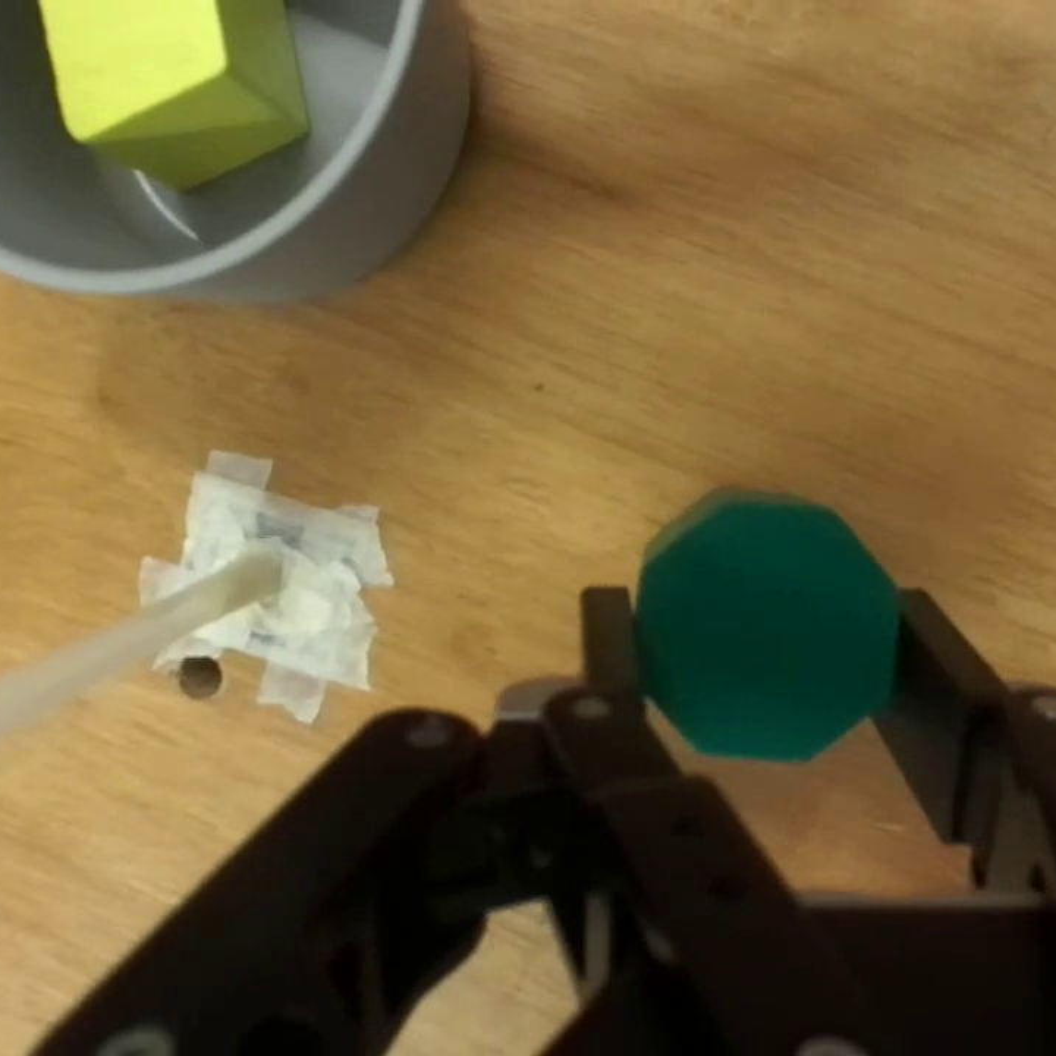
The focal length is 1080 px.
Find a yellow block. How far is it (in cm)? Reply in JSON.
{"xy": [143, 65], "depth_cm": 16.3}
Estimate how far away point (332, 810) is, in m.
0.105
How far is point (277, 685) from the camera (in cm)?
20.9
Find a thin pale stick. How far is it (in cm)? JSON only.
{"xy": [55, 676], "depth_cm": 13.9}
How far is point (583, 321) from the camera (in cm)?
19.5
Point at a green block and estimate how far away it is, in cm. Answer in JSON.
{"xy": [773, 646], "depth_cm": 15.5}
